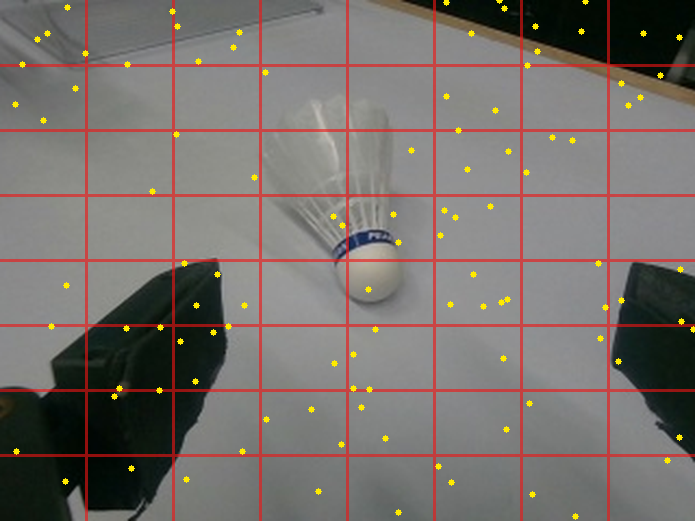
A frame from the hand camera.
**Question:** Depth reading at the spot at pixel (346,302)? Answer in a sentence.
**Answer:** It's 19.6 cm away.

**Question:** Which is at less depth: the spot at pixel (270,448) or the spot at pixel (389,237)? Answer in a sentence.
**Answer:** Pretty sure it's the spot at pixel (270,448).

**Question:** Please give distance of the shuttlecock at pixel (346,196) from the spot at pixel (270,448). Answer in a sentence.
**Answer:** They're about 9.6 cm apart.

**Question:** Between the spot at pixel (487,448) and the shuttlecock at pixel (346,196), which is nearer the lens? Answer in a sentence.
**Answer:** It's the spot at pixel (487,448).

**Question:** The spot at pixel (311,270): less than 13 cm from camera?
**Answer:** No.

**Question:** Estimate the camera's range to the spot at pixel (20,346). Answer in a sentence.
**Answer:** The camera is 17.6 cm from the spot at pixel (20,346).

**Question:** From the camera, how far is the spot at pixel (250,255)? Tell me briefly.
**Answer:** Close to 21.4 cm.

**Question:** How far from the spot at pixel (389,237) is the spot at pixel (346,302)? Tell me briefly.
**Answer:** 3.3 cm or so.

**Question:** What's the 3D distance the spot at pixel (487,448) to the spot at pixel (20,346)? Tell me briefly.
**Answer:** Just about 16.8 cm.

